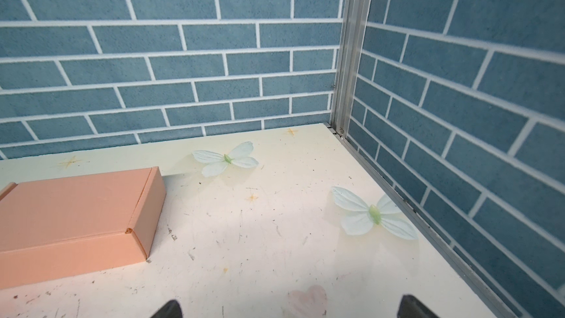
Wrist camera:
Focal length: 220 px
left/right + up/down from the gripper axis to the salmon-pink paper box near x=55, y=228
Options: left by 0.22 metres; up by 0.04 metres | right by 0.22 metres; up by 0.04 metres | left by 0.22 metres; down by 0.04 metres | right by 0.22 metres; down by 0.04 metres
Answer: left by 0.22 metres; down by 0.04 metres
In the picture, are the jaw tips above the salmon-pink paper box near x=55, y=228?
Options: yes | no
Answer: no
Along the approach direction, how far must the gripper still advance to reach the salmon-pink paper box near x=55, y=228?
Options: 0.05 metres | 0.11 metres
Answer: 0.11 metres
